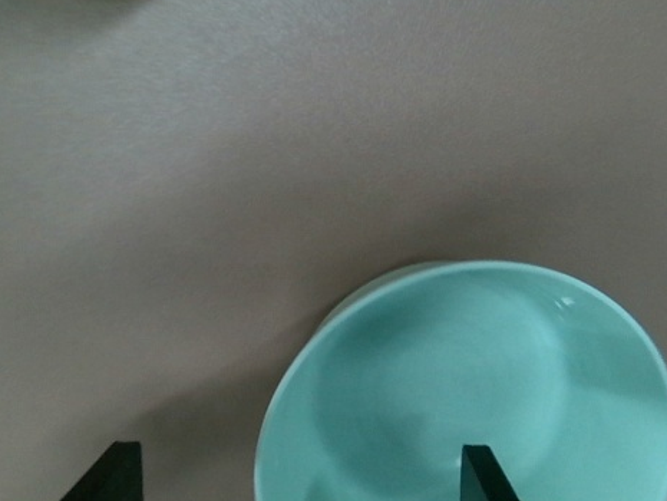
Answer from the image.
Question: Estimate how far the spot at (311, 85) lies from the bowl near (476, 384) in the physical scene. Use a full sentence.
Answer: The bowl near (476, 384) and the spot at (311, 85) sit about 0.116 m from each other.

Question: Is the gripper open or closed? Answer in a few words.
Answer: It is open.

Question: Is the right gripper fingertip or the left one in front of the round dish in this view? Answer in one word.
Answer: Right

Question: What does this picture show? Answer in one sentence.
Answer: An empty turquoise bowl sits on a plain greyish-brown surface, with two dark gripper fingertips showing at the bottom edge.

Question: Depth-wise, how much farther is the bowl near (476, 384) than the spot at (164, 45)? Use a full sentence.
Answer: Depth-wise, the bowl near (476, 384) exceeds the spot at (164, 45) by 0.034 m.

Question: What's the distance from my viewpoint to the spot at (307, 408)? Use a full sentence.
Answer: The distance between the lens and the spot at (307, 408) is 0.189 m.

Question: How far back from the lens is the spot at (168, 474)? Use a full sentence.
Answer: The spot at (168, 474) appears at a camera distance of 0.194 m.

